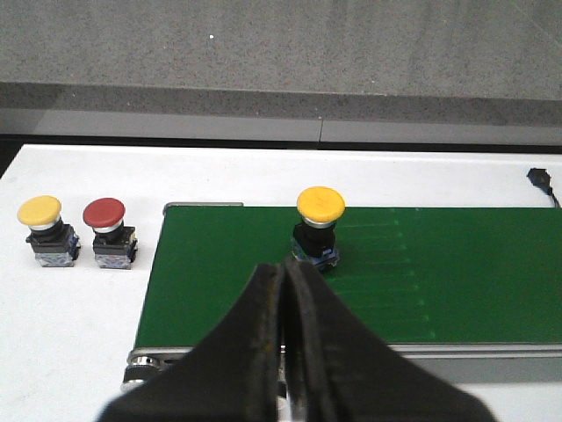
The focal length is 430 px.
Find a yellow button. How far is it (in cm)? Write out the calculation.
Pixel: (320, 204)
Edge pixels: (298, 204), (344, 204)
Apparent size = 344 - 298 = 46 px
Physical size: about 3.8 cm
Depth = focal length * physical size / apparent size = 430 * 3.8 / 46 = 35.5 cm
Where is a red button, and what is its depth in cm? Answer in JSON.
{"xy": [106, 211], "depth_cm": 41.9}
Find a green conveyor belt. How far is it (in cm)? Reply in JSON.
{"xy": [426, 274], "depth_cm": 38.5}
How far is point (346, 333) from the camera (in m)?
0.080
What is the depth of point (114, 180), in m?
0.556
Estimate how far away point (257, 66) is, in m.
0.595
